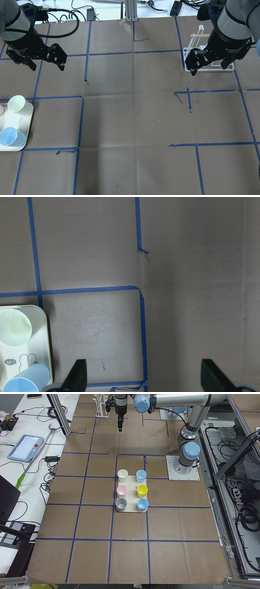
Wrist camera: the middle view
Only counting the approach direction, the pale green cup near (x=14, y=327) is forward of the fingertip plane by 26.8 cm.
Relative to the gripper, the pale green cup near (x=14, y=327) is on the left.
